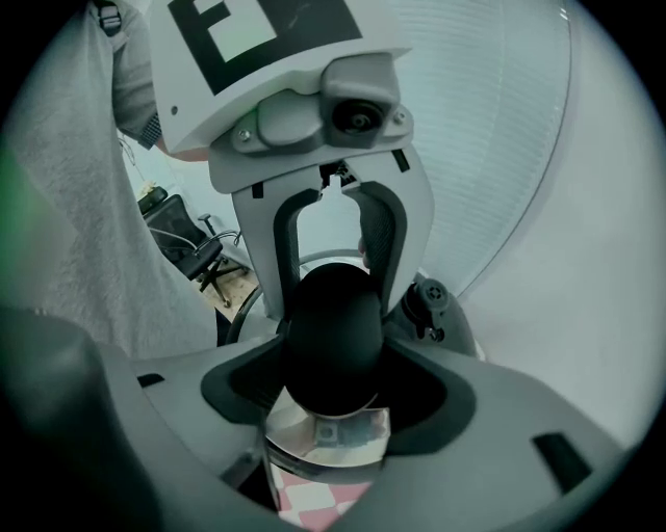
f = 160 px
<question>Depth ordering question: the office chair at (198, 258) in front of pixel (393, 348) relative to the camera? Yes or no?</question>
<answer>no</answer>
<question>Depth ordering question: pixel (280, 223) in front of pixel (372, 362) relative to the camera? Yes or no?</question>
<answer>no</answer>
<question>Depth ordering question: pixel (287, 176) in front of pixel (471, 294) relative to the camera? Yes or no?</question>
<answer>yes</answer>
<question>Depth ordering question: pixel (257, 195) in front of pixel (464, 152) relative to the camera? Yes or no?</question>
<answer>yes</answer>
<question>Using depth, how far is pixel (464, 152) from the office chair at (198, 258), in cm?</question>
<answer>around 174.6 centimeters</answer>
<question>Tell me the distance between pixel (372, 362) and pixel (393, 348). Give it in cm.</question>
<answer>around 1.3 centimeters</answer>
